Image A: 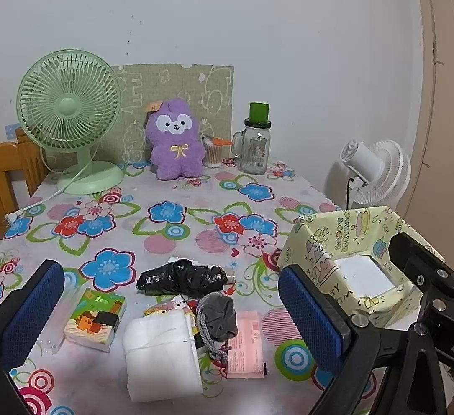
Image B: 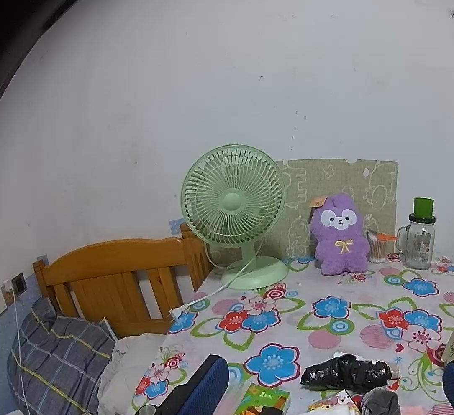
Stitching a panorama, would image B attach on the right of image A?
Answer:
No.
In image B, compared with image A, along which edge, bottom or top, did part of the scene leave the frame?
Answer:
Bottom.
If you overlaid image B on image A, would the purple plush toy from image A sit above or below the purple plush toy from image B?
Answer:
Above.
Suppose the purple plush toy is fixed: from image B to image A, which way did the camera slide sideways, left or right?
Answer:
Right.
